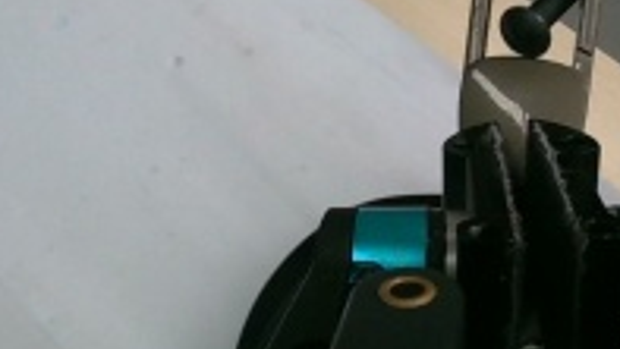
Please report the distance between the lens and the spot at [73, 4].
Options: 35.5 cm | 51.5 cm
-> 35.5 cm
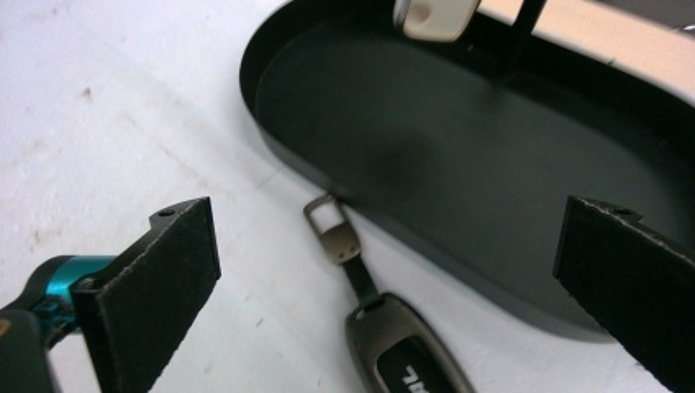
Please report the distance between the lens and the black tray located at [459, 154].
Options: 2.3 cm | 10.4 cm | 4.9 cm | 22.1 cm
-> 22.1 cm
